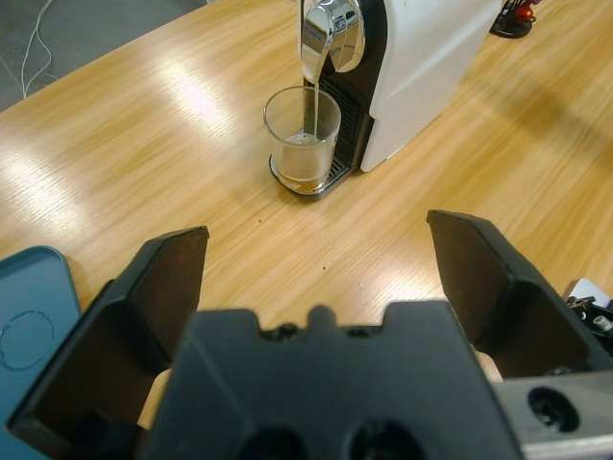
[INFO] the chrome spout at x=326, y=31/the spot at pixel x=325, y=68 farther from lens: The spot at pixel x=325, y=68.
[INFO] the spot at pixel x=82, y=415 or the spot at pixel x=74, y=279 in front: The spot at pixel x=82, y=415.
[INFO] est. distance the spot at pixel x=214, y=48 to the chrome spout at x=326, y=31: 32 cm.
[INFO] nearest to cam (the spot at pixel x=118, y=298|the spot at pixel x=488, y=38): The spot at pixel x=118, y=298.
[INFO] true distance the spot at pixel x=325, y=68 to the spot at pixel x=82, y=415: 27 cm.
[INFO] farthest of the spot at pixel x=552, y=159 and the spot at pixel x=214, y=48: The spot at pixel x=214, y=48.
